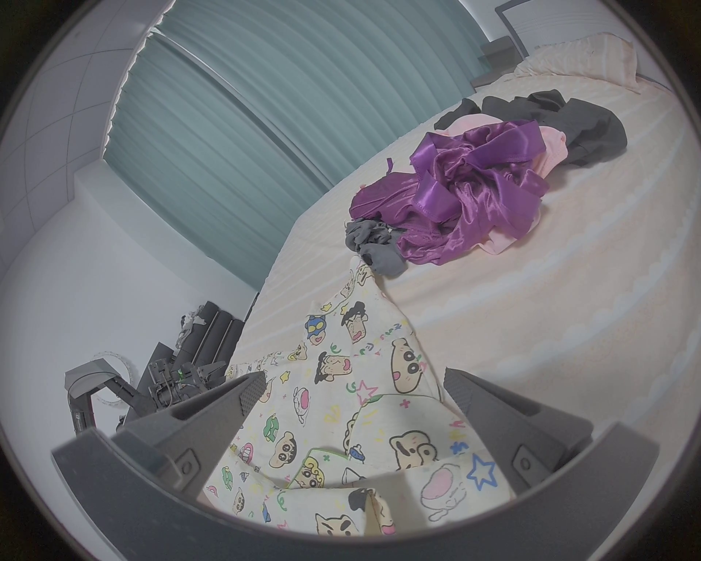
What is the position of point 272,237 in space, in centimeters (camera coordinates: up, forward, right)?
(43.5, 178.1, -77.1)

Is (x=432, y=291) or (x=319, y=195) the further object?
(x=319, y=195)

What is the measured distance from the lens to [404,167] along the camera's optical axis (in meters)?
0.519

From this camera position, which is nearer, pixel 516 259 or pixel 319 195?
pixel 516 259

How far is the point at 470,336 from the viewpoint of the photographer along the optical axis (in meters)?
0.151

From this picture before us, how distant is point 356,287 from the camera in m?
0.268

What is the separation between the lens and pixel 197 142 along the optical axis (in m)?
1.078

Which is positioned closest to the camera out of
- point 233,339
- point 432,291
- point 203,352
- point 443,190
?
point 443,190

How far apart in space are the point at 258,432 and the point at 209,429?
0.991ft

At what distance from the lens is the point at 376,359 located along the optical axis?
0.589ft

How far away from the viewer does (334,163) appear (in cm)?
127.9

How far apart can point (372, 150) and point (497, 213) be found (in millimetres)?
1381

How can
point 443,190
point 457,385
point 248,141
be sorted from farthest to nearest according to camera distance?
1. point 248,141
2. point 443,190
3. point 457,385

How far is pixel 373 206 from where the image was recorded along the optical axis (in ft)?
1.149

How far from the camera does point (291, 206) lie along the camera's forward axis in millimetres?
1558

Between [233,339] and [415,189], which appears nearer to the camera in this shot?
[415,189]

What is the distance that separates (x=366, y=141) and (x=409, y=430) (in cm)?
153.3

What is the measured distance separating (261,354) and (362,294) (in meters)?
0.319

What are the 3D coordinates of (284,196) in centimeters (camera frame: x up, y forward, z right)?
(72.6, 149.1, -55.9)

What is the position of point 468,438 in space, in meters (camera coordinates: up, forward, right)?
(-0.103, 0.088, 0.078)

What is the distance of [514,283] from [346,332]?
202mm

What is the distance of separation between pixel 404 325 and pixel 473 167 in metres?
0.190

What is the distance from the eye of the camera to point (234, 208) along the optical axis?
1.558 metres
